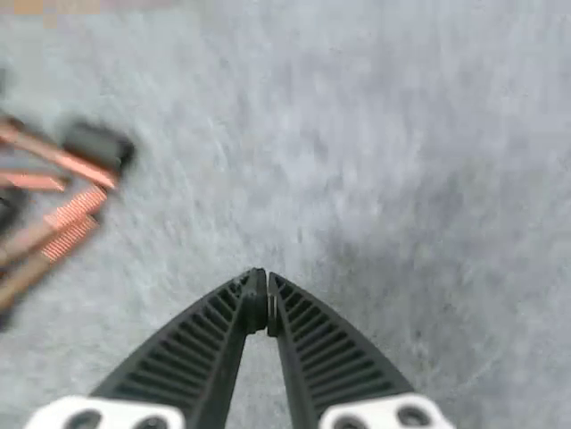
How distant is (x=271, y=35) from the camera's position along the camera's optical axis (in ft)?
0.801

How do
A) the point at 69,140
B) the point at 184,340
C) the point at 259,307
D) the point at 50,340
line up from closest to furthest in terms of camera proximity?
1. the point at 184,340
2. the point at 259,307
3. the point at 50,340
4. the point at 69,140

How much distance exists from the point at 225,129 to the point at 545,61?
7.62 inches

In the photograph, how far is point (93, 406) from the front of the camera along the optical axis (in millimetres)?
73

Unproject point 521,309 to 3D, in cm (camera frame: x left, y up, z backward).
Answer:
(-10.9, -4.5, -19.3)

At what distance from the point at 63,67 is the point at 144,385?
0.221m

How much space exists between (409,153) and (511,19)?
0.384 ft

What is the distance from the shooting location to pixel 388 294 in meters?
0.195

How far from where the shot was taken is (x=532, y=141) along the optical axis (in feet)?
0.730

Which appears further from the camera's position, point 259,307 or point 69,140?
point 69,140

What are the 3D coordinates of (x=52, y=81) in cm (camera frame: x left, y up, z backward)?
(14.0, 7.7, -23.2)

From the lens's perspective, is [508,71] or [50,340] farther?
[508,71]

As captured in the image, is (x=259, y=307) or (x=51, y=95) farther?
(x=51, y=95)

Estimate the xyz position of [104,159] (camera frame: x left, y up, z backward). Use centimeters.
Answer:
(10.0, 2.9, -21.4)

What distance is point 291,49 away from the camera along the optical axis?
0.791ft

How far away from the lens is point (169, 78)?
234mm

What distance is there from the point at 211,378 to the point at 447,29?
244 millimetres

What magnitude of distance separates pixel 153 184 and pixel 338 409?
168mm

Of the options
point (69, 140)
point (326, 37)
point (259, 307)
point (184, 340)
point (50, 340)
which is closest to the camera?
point (184, 340)

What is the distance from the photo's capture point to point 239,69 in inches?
9.29

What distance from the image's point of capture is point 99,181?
205mm

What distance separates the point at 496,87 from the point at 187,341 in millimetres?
223

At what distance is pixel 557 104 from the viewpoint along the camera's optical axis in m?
0.230
